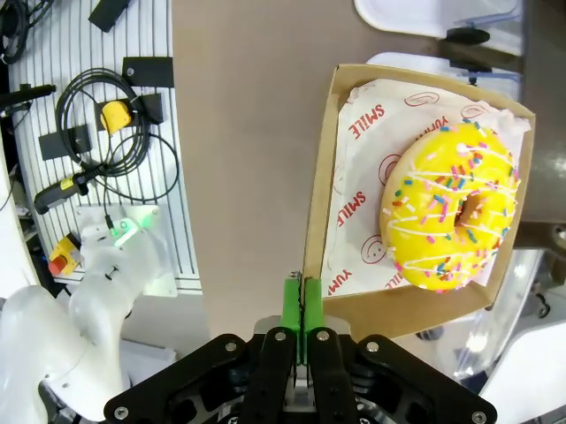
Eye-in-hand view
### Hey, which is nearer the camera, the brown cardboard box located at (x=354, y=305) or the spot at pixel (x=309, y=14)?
brown cardboard box located at (x=354, y=305)

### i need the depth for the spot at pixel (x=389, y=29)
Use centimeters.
34.9

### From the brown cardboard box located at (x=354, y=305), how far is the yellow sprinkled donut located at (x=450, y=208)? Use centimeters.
8.3

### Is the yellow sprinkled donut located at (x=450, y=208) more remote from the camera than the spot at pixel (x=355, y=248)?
No.

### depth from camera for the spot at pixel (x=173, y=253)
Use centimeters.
69.3

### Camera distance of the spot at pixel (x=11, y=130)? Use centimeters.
56.7

